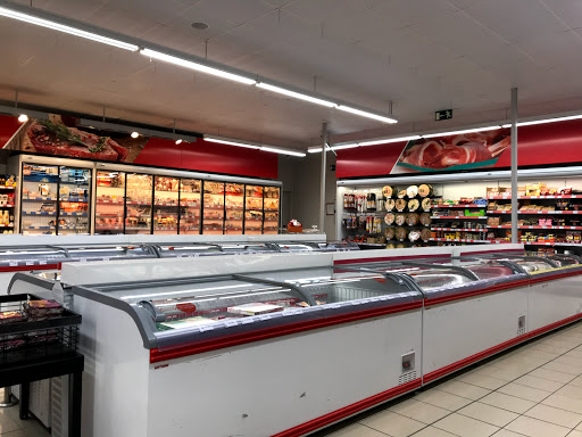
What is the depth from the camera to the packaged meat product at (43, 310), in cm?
257.0
